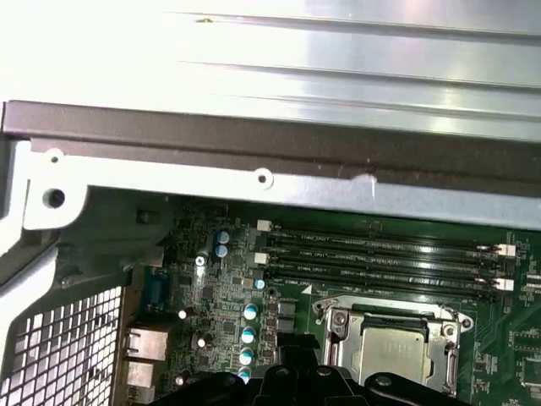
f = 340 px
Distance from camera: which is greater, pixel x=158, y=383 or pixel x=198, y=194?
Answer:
Pixel x=158, y=383
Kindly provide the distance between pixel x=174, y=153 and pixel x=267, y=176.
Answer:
About 22 mm
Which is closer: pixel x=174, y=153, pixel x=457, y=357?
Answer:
Pixel x=174, y=153
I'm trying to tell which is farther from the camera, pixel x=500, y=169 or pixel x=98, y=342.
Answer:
Pixel x=98, y=342
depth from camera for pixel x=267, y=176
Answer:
About 76 mm
